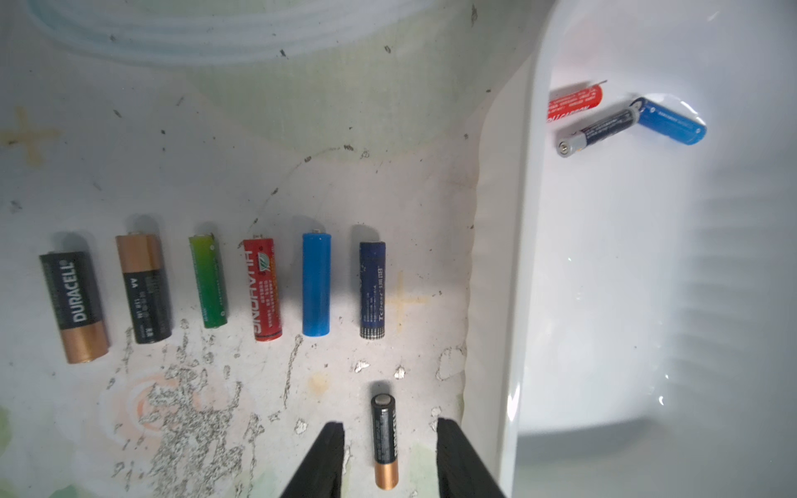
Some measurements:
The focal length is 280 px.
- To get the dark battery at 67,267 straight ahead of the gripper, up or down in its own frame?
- Up.
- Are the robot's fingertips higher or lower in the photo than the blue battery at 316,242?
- Lower.
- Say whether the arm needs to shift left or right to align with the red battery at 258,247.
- Left.
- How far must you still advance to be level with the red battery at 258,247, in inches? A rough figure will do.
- 2 in.
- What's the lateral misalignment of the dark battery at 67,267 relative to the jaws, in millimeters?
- Left: 144 mm.
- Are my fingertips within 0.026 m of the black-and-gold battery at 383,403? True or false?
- False.
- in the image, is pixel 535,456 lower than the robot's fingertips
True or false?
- True.
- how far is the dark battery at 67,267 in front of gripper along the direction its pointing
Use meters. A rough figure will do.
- 0.05 m.
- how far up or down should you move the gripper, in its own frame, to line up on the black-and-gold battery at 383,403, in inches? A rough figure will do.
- Down: 2 in.
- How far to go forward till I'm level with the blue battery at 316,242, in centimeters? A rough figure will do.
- 6 cm.
